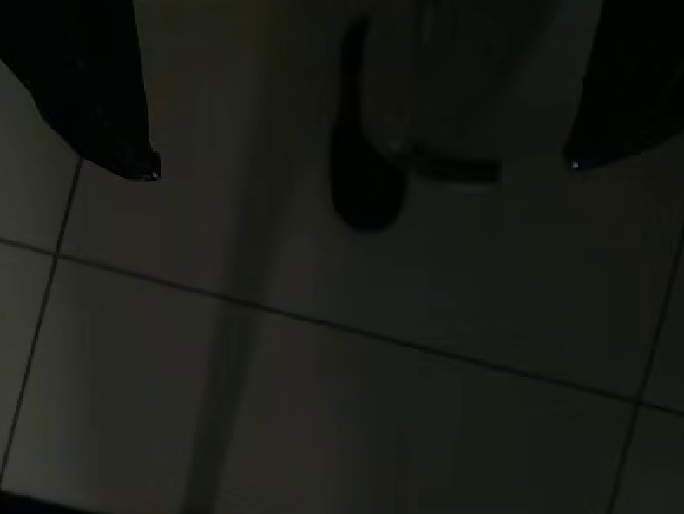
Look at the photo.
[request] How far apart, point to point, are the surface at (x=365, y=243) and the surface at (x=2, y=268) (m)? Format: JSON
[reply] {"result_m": 0.344}
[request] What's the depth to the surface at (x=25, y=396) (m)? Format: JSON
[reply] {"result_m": 0.639}
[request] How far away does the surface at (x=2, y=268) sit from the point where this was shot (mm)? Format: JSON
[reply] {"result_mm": 631}
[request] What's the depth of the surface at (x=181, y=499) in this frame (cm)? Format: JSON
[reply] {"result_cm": 65.5}
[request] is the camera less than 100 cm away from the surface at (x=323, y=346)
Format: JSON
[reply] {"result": true}
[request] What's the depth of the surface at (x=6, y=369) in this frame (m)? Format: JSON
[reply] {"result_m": 0.637}
